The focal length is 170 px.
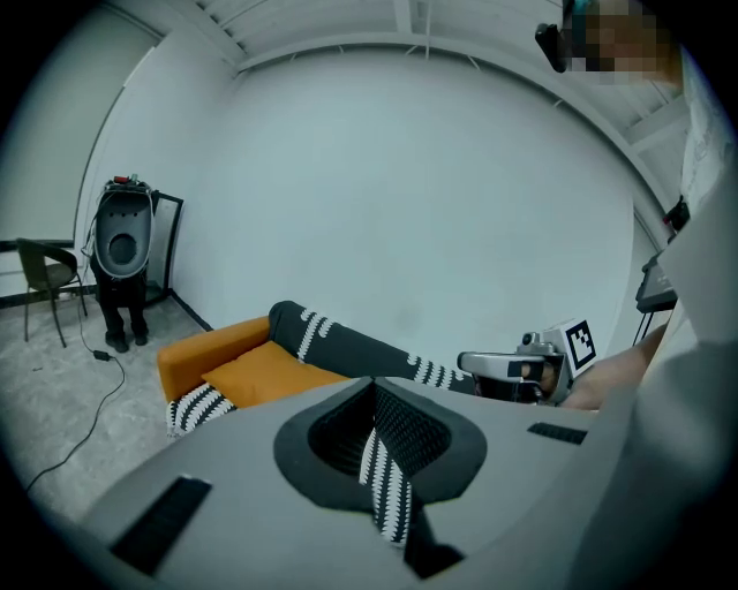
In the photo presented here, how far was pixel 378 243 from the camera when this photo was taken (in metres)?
0.843

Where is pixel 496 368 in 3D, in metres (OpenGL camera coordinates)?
(0.157, -0.092, -0.178)

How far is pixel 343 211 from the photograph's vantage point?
0.863 metres

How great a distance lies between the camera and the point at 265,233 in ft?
3.117

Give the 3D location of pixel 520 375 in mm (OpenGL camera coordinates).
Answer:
(184, -100, -162)

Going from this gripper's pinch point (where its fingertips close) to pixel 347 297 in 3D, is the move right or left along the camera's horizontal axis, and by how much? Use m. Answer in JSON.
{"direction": "left", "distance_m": 0.124}

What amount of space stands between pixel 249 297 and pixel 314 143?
1.075 metres

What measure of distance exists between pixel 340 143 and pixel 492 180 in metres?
0.880

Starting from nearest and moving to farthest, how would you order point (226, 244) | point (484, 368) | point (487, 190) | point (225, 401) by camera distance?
point (484, 368) → point (225, 401) → point (487, 190) → point (226, 244)

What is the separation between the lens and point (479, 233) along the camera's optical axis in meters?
0.752

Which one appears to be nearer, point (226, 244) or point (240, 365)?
point (240, 365)

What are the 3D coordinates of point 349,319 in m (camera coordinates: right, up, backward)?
(-0.105, -0.136, -0.899)

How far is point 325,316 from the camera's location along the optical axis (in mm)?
914

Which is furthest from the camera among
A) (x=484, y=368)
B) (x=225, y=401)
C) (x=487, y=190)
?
(x=487, y=190)

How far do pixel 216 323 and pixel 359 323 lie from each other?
1166 mm

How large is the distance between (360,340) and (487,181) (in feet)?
3.489

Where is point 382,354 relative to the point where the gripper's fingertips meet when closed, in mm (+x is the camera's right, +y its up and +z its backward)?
(52, -244, -714)

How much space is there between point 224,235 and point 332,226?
872mm

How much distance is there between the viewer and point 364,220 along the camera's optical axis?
847mm

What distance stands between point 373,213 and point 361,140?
0.491 meters

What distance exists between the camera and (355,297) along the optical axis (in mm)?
886

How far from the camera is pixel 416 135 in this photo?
0.754 m

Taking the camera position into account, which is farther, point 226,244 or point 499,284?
point 226,244

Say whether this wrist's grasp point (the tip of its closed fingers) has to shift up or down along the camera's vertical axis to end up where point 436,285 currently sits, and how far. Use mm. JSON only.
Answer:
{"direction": "up", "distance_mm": 96}

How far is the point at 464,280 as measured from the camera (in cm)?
78.7

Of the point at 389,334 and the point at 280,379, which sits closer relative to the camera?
the point at 280,379

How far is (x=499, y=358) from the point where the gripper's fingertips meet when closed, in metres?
0.170
